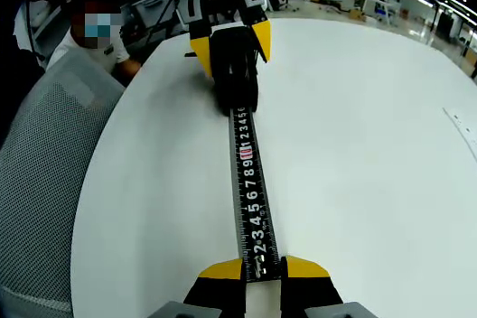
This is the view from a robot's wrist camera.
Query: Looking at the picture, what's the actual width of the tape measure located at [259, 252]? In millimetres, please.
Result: Looks like 25 millimetres.
